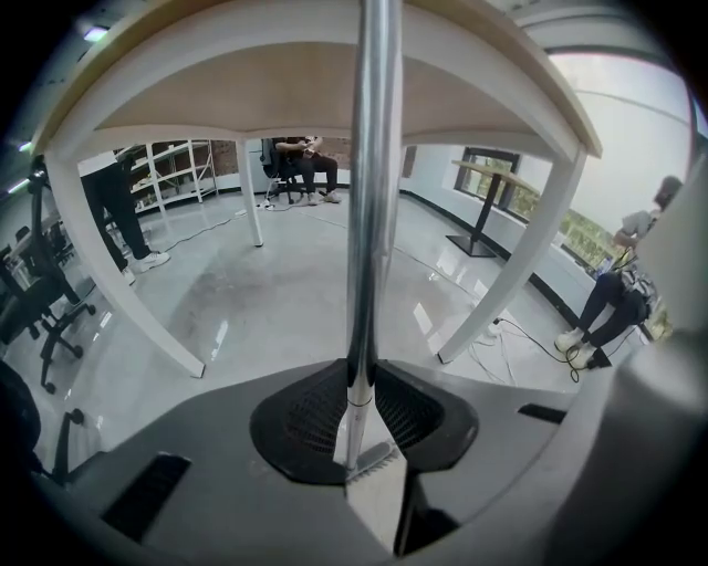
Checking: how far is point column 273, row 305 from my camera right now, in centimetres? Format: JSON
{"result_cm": 67.2}
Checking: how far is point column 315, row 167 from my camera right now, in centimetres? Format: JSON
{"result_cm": 172.1}
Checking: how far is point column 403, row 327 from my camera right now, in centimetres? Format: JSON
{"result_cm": 65.9}
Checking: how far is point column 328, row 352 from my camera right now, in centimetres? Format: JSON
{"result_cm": 54.9}
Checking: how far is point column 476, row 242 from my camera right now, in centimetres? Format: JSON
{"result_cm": 148.3}
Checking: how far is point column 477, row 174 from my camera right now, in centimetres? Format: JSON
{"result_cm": 182.9}
